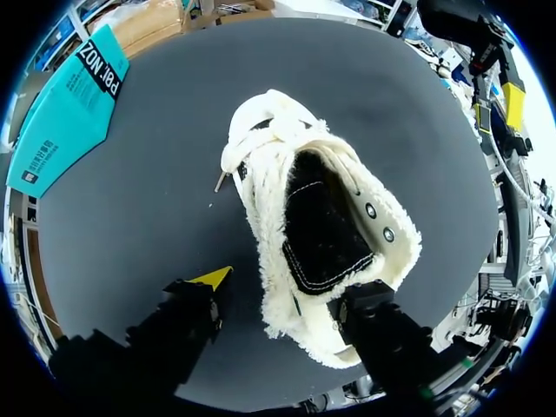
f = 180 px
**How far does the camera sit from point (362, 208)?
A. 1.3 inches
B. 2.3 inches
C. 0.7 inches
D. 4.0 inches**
D

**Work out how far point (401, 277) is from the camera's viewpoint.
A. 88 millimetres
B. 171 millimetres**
A

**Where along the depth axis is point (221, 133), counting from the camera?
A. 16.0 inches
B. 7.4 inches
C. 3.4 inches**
B

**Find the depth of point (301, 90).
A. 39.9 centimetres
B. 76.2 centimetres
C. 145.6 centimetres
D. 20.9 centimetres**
D

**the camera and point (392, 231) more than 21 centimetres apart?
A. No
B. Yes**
A

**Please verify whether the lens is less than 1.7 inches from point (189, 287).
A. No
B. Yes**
A

